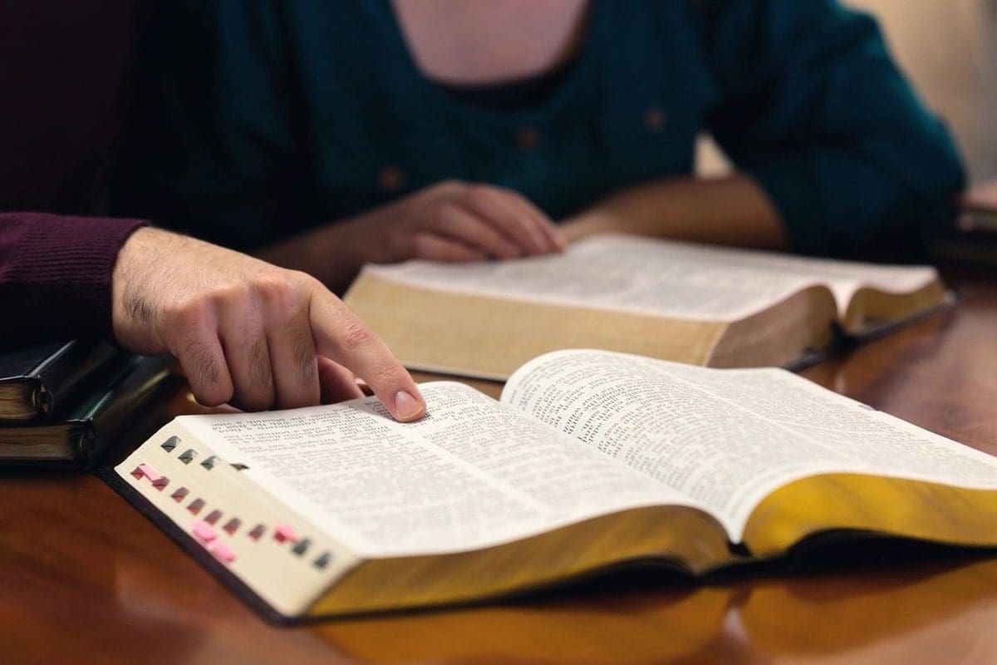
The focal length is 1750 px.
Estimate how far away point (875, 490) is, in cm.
70.1
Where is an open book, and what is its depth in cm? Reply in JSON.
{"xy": [635, 305], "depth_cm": 93.1}
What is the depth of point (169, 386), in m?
0.873
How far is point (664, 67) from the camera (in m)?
1.286
